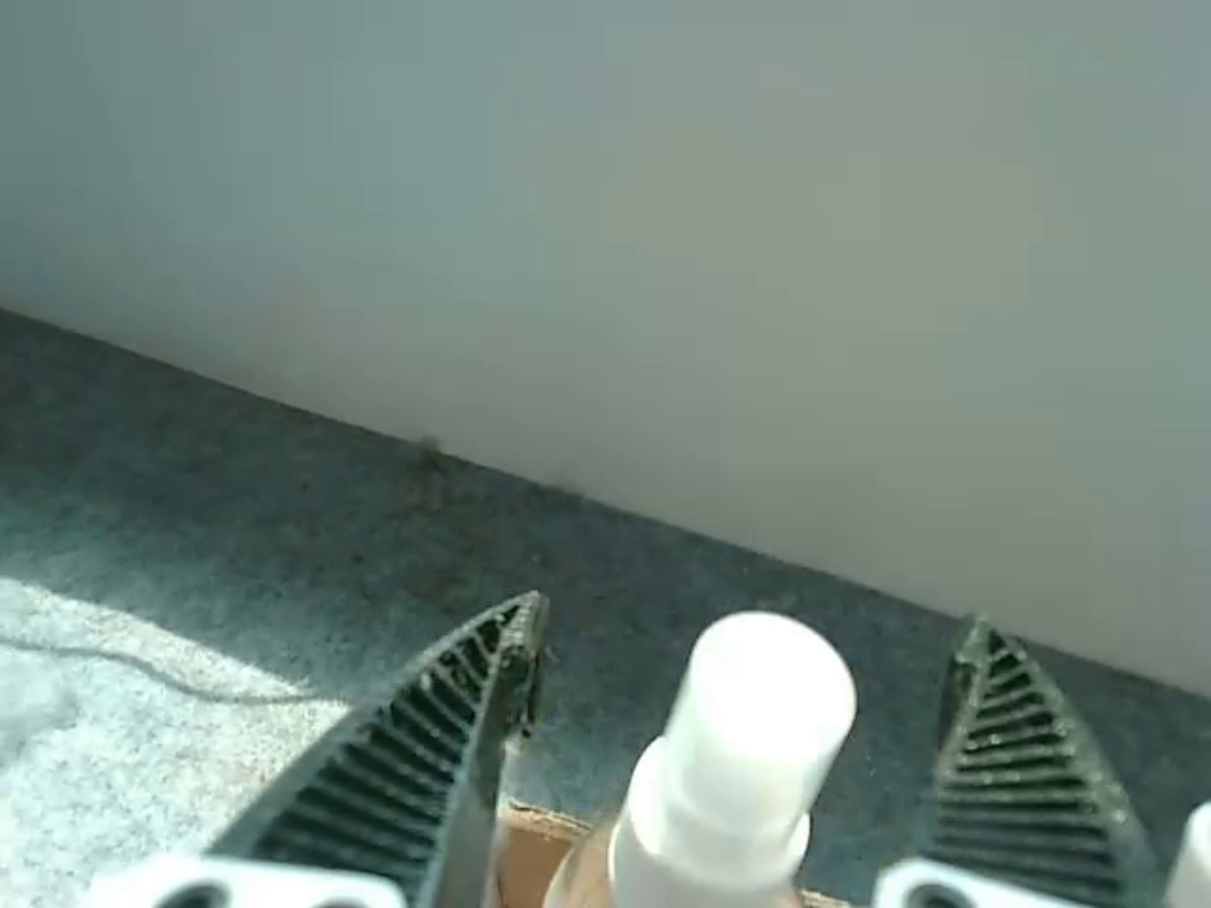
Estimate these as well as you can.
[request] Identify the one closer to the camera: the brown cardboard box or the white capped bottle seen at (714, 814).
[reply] The white capped bottle.
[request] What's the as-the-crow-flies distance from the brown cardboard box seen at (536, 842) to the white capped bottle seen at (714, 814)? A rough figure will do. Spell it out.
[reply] Eleven centimetres.
